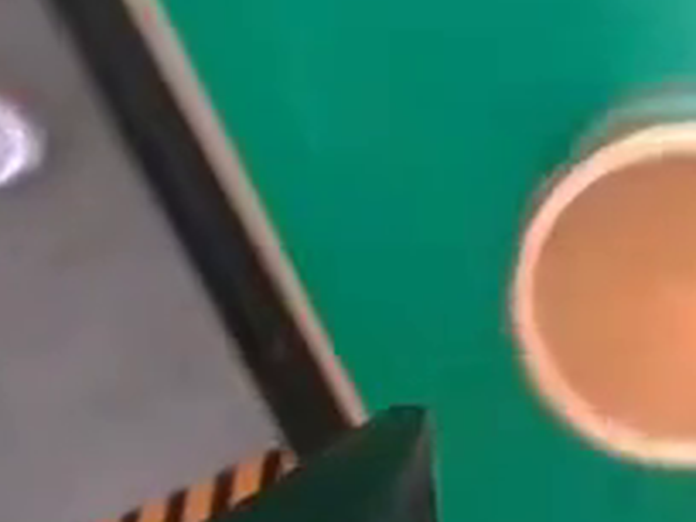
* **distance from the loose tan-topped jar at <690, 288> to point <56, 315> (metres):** 1.086
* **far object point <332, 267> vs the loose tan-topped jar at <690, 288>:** point <332, 267>
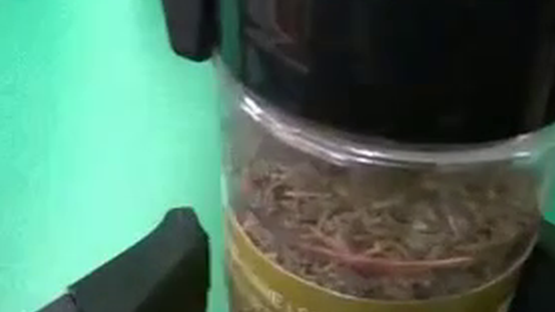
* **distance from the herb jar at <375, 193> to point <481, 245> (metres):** 0.016
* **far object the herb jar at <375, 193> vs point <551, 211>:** point <551, 211>
